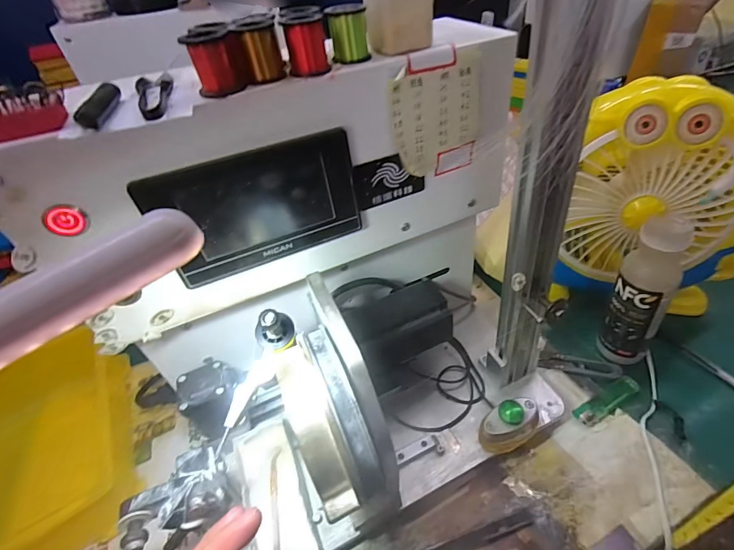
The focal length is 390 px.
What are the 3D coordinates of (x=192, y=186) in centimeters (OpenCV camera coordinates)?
(-10.9, -5.7, 25.1)

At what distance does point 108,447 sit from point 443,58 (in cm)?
56.3

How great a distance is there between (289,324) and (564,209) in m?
0.222

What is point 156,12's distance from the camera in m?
0.651

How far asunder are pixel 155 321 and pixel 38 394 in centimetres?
36.0

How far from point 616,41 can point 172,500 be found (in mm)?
1360

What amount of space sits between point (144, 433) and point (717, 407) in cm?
61.9

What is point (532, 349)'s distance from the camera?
1.284 feet

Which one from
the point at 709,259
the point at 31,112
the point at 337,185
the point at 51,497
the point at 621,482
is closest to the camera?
the point at 31,112

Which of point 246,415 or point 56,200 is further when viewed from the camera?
point 246,415

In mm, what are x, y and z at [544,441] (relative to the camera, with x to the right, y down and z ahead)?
(182, 168, 391)

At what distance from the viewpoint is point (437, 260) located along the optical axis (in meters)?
0.450

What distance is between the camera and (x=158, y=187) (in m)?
0.242

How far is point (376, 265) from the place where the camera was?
0.418 m

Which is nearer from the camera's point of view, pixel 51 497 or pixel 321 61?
pixel 321 61

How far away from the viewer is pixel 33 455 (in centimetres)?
44.6

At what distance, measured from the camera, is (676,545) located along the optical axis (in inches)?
11.90

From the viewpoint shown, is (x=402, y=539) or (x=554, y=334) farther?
(x=554, y=334)

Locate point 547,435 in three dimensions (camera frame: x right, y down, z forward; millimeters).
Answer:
(186, 164, 393)

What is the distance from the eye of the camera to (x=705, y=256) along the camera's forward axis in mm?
405

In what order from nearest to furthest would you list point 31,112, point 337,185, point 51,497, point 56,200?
point 31,112 < point 56,200 < point 337,185 < point 51,497

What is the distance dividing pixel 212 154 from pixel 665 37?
3.871 feet

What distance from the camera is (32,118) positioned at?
0.205 m
